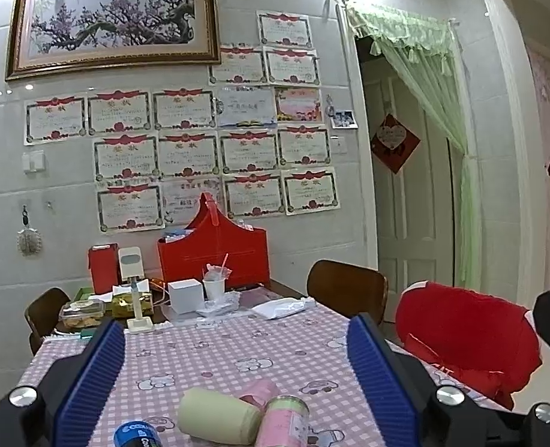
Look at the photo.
How far would I have to move to get from the surface at [393, 107] to the surface at [127, 121] in a straight line? (Unit: m) Round it.
Answer: 1.9 m
If you measured from the camera, would the surface at [350, 224] or the surface at [393, 107] be closer?
Answer: The surface at [350, 224]
What is the distance between the camera and the surface at [353, 154]? (Unit: m) Round it.
Answer: 1.8 m
